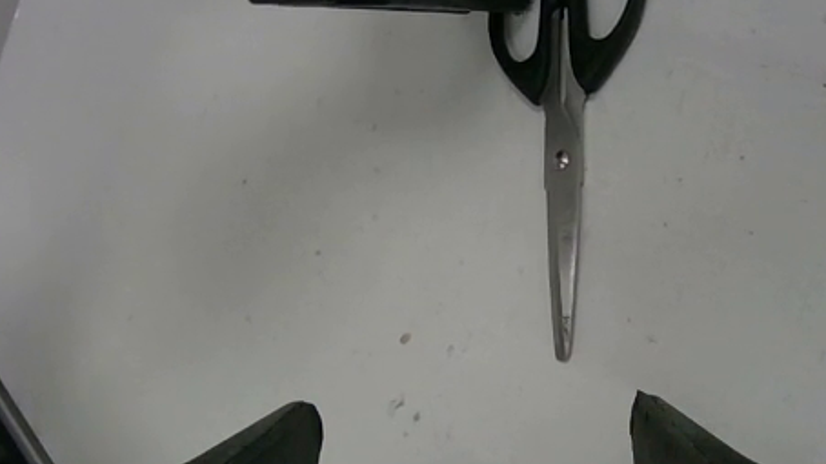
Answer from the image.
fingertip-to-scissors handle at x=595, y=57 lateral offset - right: 4.0 centimeters
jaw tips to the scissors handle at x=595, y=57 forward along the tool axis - 15.5 centimeters
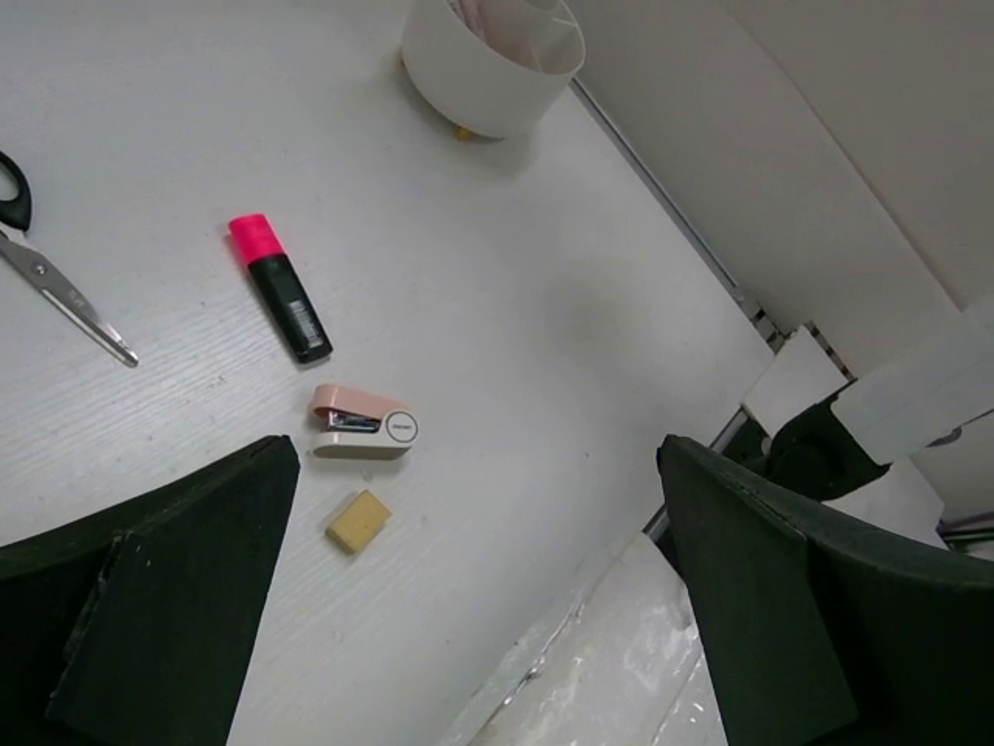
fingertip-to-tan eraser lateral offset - left: 7.7 centimeters
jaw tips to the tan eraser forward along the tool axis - 7.6 centimeters
